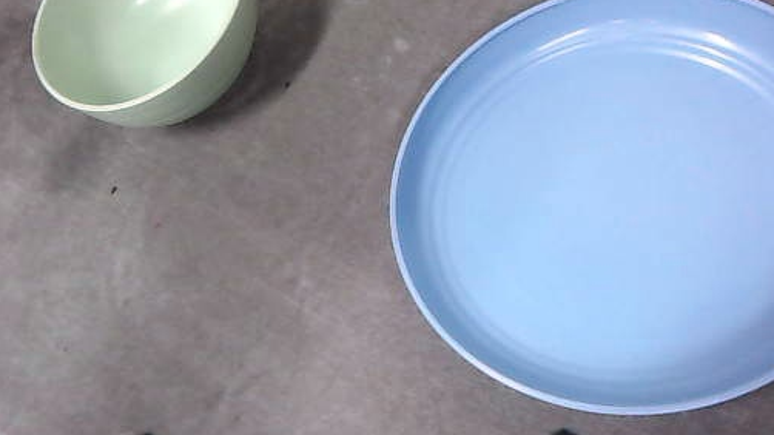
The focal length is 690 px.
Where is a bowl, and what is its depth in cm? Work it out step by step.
Location: (145, 20)
Edges: (34, 23), (255, 23)
Size in pixels = 255 - 34 = 221 px
Real size ~ 13.1 cm
Depth = focal length * real size / size in pixels = 690 * 13.1 / 221 = 40.9 cm
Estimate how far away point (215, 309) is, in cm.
36.9
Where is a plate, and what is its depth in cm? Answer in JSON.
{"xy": [628, 190], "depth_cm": 31.4}
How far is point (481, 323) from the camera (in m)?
0.316
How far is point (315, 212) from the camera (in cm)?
36.8
